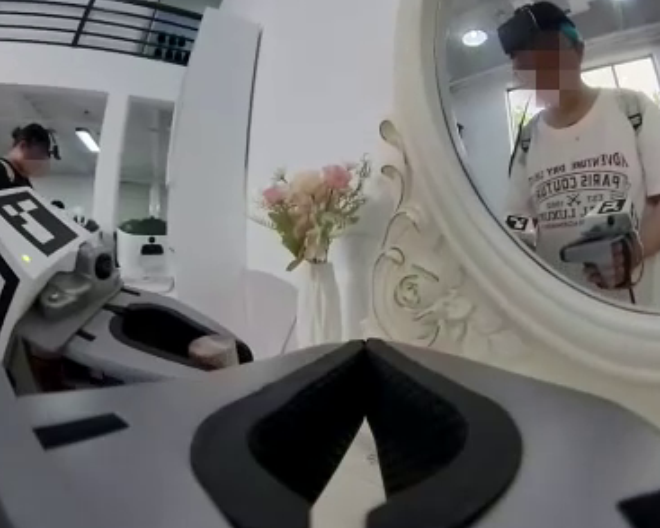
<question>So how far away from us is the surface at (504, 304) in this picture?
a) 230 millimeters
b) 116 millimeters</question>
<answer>a</answer>
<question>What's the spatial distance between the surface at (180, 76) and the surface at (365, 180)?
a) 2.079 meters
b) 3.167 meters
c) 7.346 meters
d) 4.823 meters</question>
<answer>b</answer>
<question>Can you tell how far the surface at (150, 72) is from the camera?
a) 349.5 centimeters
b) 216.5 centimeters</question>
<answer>b</answer>
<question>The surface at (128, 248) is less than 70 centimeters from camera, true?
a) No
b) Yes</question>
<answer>a</answer>
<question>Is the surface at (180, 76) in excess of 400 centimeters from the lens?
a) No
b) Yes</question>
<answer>a</answer>
